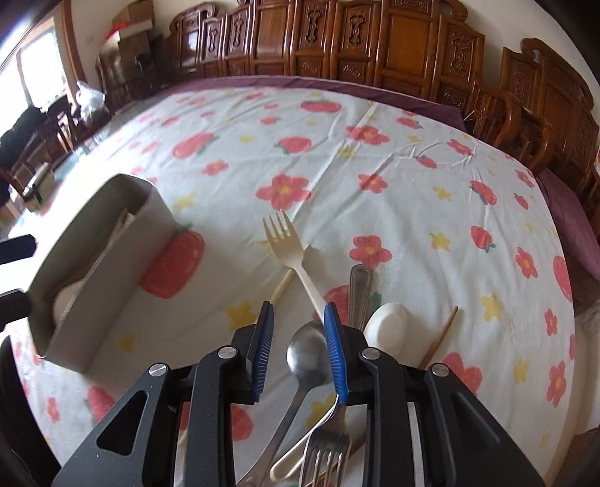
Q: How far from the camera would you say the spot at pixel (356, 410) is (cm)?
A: Close to 12.3 cm.
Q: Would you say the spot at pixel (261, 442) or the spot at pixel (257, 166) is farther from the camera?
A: The spot at pixel (257, 166) lies farther out.
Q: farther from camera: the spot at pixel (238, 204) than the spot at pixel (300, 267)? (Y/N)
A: Y
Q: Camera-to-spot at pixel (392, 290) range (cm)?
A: It's roughly 17.1 cm from the lens.
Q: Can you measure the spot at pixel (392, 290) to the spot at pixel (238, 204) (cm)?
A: Close to 16.9 cm.
